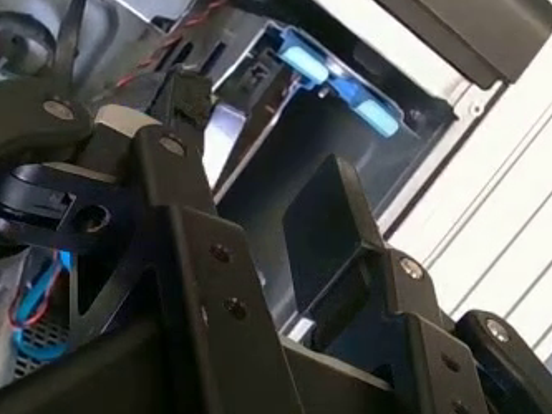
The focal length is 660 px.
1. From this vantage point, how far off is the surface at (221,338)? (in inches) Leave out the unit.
3.0
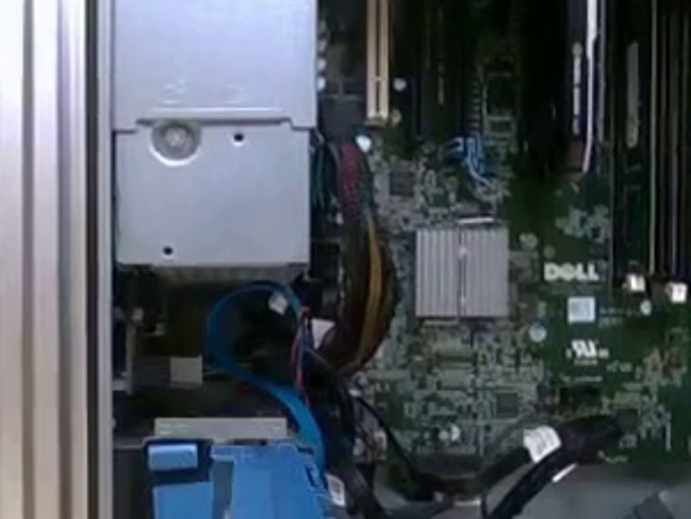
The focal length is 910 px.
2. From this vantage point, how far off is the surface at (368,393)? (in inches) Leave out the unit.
17.3
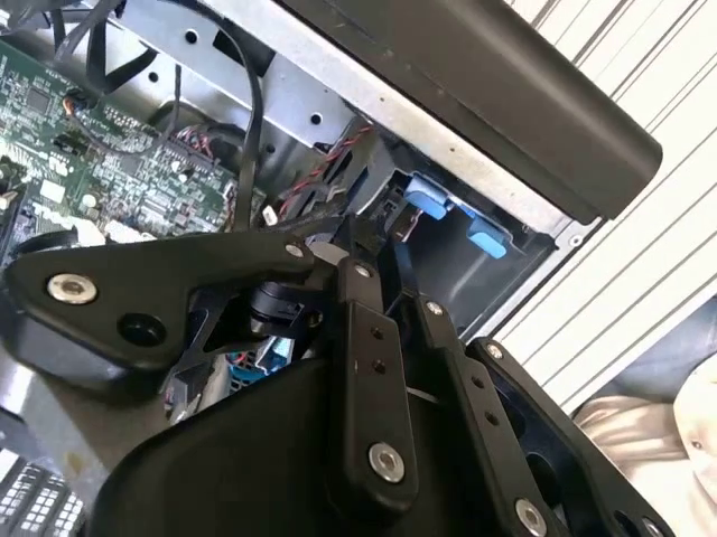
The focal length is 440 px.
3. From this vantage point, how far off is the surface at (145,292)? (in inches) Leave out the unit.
2.9
